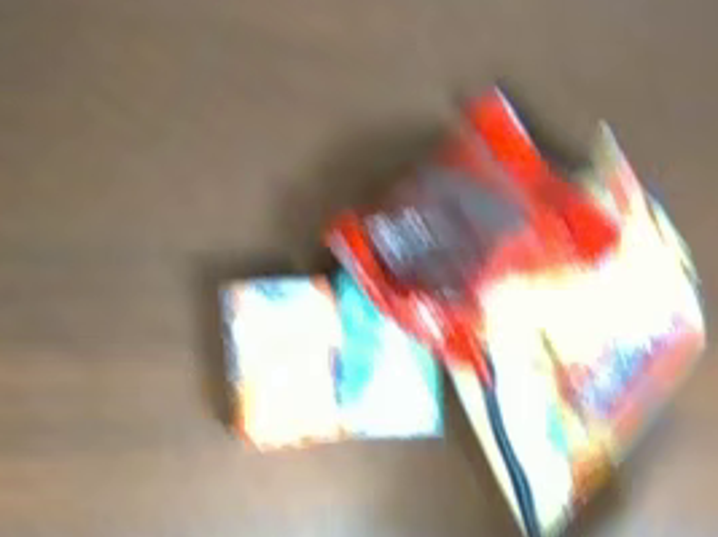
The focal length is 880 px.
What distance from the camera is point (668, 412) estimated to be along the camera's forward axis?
1.895 feet

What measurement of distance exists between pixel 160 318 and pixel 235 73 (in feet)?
0.442

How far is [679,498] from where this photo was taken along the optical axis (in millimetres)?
576

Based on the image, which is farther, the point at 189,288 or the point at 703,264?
the point at 703,264

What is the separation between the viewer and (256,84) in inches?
18.20

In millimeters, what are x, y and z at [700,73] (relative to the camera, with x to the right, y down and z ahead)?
(224, -129, 617)

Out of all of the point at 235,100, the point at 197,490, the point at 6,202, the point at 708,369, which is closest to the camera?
the point at 6,202

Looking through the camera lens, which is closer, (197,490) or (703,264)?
(197,490)

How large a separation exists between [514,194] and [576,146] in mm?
104

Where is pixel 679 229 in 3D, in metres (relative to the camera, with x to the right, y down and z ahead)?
(0.203, -0.024, 0.594)

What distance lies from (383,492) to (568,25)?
1.016 feet

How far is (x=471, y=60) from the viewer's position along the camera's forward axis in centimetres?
53.0

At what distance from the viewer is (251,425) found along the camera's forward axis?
0.419 meters

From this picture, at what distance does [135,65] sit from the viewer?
0.432 m

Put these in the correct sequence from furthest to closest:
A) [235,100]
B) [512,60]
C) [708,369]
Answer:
1. [708,369]
2. [512,60]
3. [235,100]

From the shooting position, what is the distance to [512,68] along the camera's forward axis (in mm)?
544

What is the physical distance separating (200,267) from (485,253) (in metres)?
0.142

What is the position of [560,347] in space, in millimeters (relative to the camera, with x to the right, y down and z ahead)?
(108, 44, 493)

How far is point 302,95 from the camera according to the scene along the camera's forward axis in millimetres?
475

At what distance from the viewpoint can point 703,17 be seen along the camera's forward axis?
62.3cm

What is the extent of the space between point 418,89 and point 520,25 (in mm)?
87

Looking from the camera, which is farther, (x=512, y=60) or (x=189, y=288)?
(x=512, y=60)

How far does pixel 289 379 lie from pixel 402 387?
0.062 meters
